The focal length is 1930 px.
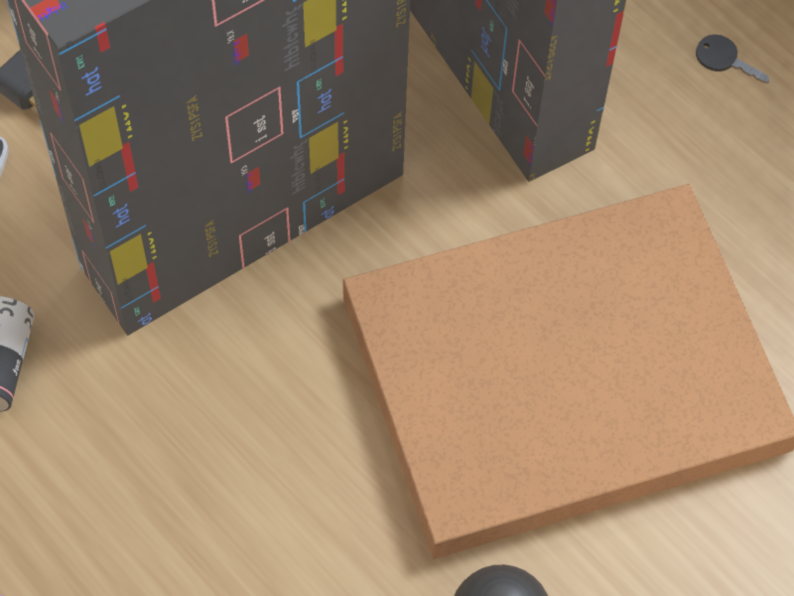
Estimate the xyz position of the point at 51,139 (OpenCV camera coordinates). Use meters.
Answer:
(-0.186, -0.085, 1.042)

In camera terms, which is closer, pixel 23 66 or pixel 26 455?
pixel 26 455

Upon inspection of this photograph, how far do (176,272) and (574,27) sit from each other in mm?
274

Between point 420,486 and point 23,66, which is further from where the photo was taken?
point 23,66

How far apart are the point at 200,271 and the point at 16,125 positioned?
0.573 ft

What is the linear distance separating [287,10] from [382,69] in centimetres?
12.1

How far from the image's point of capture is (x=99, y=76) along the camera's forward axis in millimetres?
937

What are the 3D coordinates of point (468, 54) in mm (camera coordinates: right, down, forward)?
(45, -154, 1219)

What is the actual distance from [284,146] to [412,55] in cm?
19.6

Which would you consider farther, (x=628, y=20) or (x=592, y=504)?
(x=628, y=20)

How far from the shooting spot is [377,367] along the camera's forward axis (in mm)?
1137

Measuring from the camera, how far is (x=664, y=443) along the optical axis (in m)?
1.119

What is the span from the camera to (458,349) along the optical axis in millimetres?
1144

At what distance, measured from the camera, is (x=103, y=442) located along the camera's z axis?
1142mm

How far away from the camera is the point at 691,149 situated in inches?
48.84

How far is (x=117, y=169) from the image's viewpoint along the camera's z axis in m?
1.014

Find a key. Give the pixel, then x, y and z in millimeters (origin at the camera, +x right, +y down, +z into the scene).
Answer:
(724,57), at (215, -158, 1269)

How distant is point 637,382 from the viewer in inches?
44.72
